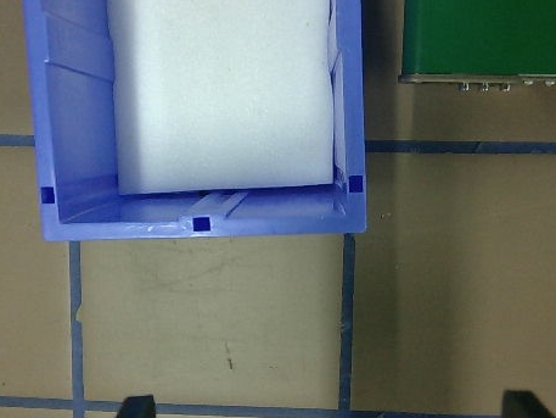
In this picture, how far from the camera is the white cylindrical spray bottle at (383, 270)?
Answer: I'd need a view that shows the white cylindrical spray bottle, and this one doesn't.
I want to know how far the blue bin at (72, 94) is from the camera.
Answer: 37.1 centimeters
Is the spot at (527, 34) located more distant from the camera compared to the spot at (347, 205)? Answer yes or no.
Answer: yes
